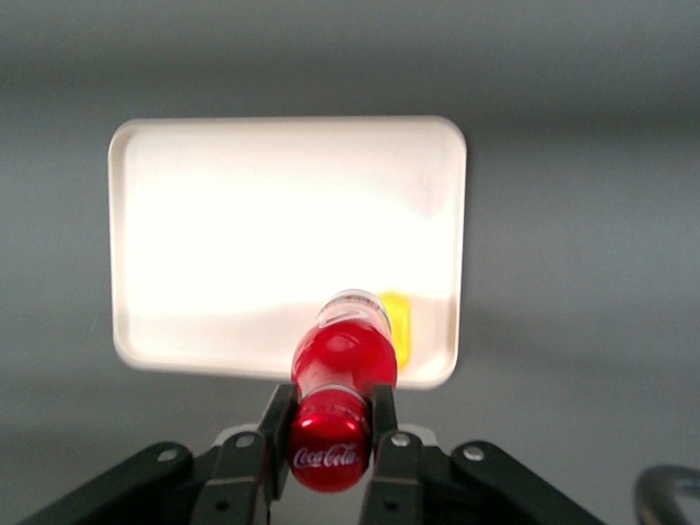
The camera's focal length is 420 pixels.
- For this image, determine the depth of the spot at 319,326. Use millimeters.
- 186 millimetres, roughly.
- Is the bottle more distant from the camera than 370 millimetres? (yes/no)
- no
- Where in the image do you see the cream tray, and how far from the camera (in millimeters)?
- 272,218, 433 millimetres
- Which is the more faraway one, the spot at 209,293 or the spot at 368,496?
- The spot at 209,293 is more distant.
